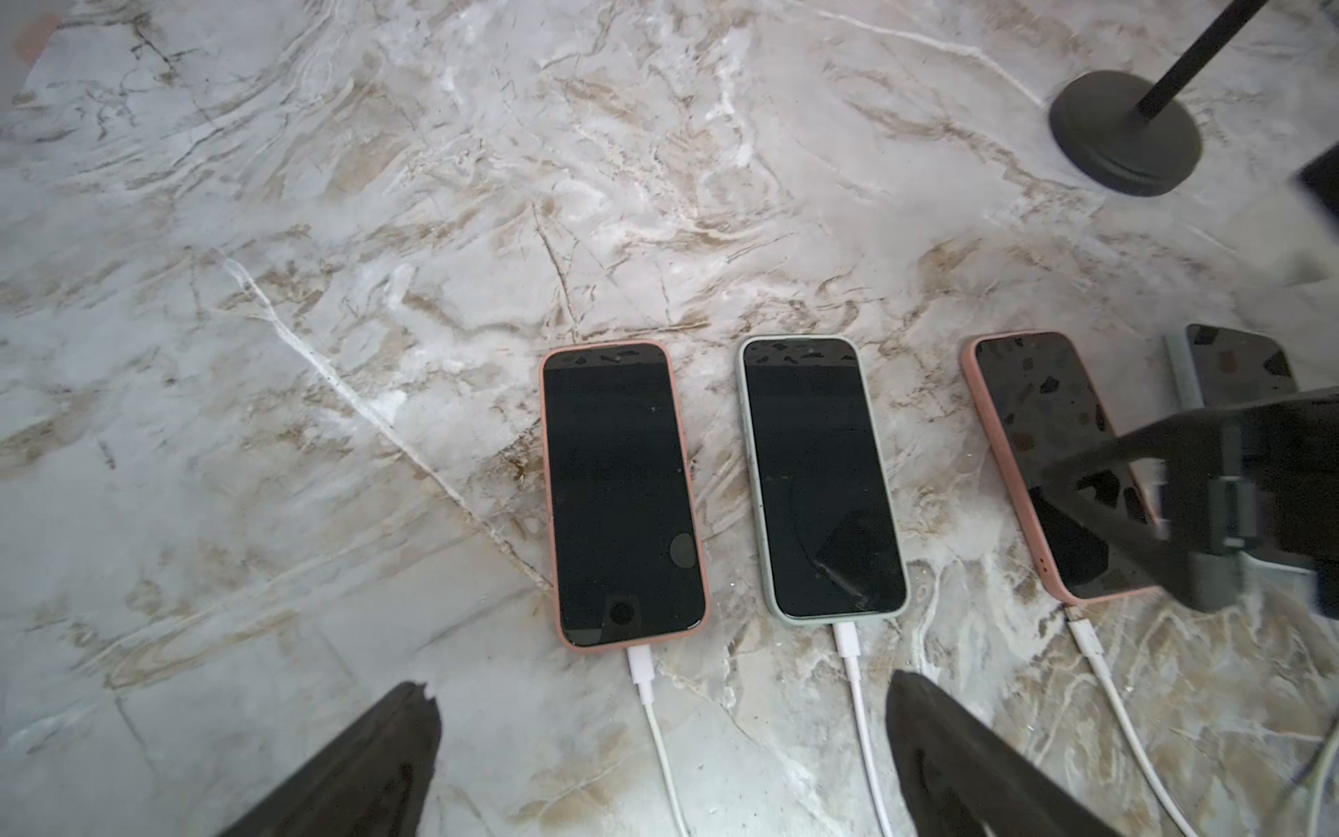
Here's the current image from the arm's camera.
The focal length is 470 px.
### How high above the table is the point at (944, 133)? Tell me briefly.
It's 0.0 cm up.

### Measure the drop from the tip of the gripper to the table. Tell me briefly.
I'd estimate 13.8 cm.

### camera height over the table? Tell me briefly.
The camera is at 24.5 cm.

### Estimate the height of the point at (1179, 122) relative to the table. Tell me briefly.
It's 1.9 cm up.

